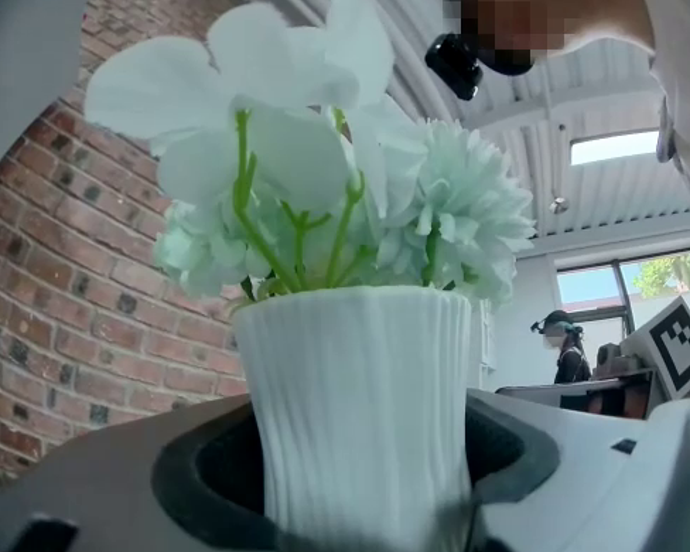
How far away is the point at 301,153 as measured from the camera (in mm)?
67

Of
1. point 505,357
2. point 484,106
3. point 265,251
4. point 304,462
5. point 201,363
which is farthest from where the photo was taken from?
point 505,357

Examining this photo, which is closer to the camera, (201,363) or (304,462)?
(304,462)

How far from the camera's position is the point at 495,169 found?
7.5 centimetres

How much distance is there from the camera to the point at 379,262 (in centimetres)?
8.1

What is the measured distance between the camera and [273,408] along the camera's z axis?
0.063 m

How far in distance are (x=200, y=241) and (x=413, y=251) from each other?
0.090 m

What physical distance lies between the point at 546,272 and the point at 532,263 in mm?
212

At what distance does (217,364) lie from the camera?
44.5 centimetres

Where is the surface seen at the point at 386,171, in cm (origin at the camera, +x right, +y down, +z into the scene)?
(1.5, -3.9, 7.4)

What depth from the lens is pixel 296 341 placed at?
0.060 metres

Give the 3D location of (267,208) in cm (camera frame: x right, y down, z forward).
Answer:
(-3.0, -2.6, 7.8)

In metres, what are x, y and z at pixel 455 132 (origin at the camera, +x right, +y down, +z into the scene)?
(0.047, -0.064, 0.077)

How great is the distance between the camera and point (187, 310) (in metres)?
0.421

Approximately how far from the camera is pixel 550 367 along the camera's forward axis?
1575mm

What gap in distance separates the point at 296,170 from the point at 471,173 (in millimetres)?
71

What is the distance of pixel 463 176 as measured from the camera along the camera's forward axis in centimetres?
7.8

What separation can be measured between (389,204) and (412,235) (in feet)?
0.051

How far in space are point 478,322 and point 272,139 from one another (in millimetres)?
1639

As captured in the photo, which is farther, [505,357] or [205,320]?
[505,357]

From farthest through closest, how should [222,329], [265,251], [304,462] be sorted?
[222,329] → [265,251] → [304,462]

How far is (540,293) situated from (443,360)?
9.802 ft

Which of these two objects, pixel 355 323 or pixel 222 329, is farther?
pixel 222 329
